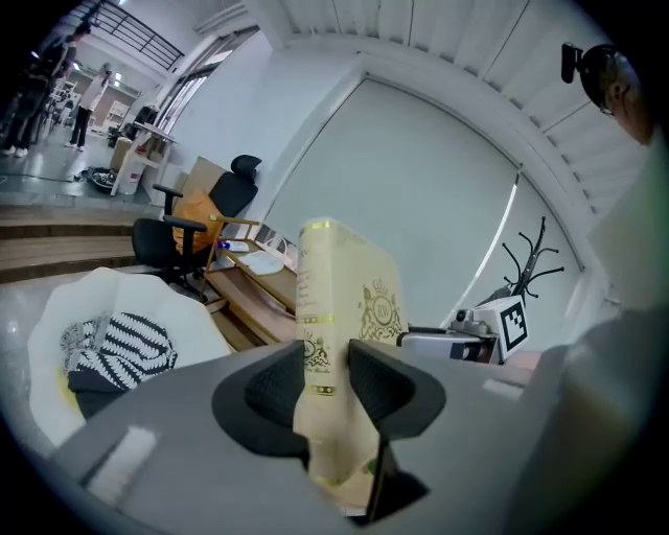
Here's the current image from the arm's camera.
Q1. Along the viewing direction, how far away is the point at x=394, y=213?
A1. about 110.3 centimeters

Q2. Along the viewing direction, how far away is the point at x=249, y=213?
A2. about 112.8 centimeters

Q3. Along the viewing direction, how far away is the point at x=416, y=322?
A3. about 112.9 centimeters

Q4. Along the viewing direction, how far away is the point at x=325, y=409?
A4. about 9.8 centimeters

Q5. Along the viewing direction, how far away is the point at x=393, y=292?
A5. about 18.2 centimeters

Q6. Along the viewing direction, how far away is the point at x=318, y=254?
A6. about 13.0 centimeters

Q7. what is distance of the point at x=315, y=302 to the camera
A7. about 11.9 centimeters

